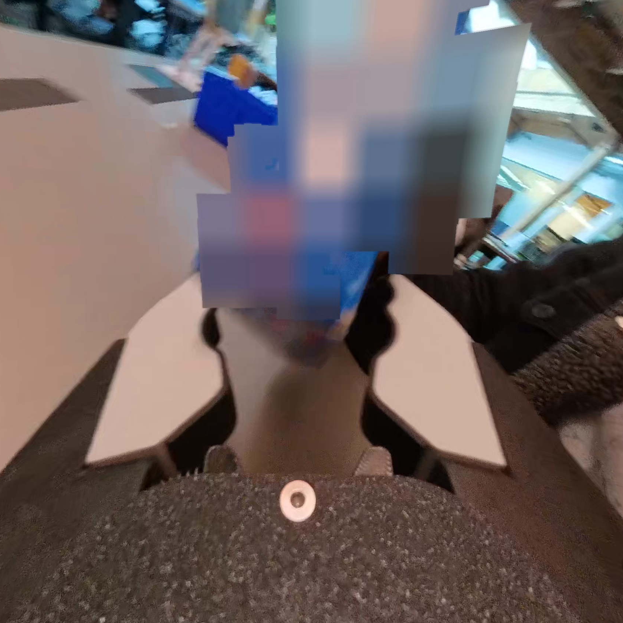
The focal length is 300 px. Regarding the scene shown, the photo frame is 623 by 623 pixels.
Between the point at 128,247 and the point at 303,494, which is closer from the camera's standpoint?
the point at 303,494

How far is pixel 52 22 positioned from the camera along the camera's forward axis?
241.4 centimetres

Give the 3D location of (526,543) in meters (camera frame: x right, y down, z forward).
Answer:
(0.035, 0.037, 0.052)

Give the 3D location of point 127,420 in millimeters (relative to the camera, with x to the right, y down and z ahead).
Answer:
(-40, 23, 65)

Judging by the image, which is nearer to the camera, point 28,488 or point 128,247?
point 28,488

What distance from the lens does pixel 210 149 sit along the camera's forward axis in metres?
0.525

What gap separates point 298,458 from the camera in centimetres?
20.5

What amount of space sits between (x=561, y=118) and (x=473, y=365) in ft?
23.400

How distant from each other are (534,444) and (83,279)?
0.252 meters

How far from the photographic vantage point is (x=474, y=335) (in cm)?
40.0

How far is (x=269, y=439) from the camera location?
202 mm

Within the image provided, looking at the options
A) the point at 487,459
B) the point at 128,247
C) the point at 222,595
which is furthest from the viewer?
the point at 128,247

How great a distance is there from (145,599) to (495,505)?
0.056 meters

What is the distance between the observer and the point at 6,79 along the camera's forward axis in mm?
311

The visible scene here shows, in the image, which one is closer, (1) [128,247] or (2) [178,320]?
(2) [178,320]

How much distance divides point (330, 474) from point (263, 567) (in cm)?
18.4

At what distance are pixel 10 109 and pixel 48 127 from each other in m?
0.032

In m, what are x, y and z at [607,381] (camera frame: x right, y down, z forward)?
(0.257, 0.060, 0.273)

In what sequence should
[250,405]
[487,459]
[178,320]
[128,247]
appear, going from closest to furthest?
[487,459] → [178,320] → [250,405] → [128,247]

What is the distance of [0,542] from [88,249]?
0.229m

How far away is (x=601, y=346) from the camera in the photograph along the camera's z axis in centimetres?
27.9

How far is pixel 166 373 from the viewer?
0.249ft

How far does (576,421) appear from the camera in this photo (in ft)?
0.972
